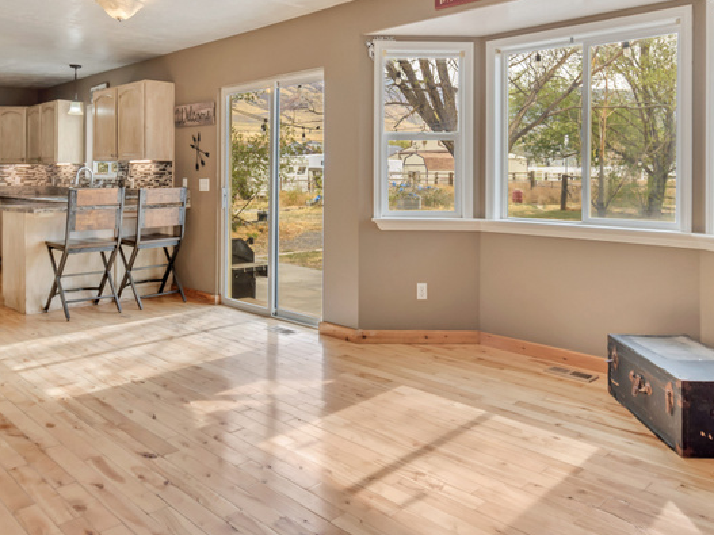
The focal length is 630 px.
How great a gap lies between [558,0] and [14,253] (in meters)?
4.65

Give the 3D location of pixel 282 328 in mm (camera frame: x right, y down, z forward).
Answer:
(-567, 441, 4849)

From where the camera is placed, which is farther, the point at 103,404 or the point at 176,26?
the point at 176,26

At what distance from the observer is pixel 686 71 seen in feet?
10.9

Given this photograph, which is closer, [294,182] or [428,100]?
[428,100]

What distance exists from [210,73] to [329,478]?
418 cm

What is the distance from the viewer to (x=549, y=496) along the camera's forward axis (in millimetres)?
2377

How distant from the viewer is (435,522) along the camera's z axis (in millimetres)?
2216

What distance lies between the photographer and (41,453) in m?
2.70

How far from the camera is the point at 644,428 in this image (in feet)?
9.78

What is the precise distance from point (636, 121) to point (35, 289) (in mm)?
4689

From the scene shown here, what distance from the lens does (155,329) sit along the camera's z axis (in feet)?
15.7

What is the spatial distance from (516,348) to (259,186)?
252cm

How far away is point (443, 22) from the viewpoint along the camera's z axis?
12.6 feet

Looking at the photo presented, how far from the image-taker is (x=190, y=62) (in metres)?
5.81

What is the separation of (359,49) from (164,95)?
2566 mm

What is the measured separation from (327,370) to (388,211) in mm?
1222

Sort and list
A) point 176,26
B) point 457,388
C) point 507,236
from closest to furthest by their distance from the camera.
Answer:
point 457,388
point 507,236
point 176,26

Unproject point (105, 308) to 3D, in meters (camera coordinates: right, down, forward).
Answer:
(-2.18, 0.33, 5.52)

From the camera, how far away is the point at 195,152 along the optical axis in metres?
5.86

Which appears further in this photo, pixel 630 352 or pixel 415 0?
pixel 415 0

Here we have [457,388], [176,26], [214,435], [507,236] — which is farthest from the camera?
[176,26]

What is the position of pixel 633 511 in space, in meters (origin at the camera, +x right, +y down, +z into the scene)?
(0.95, 0.83, 2.29)
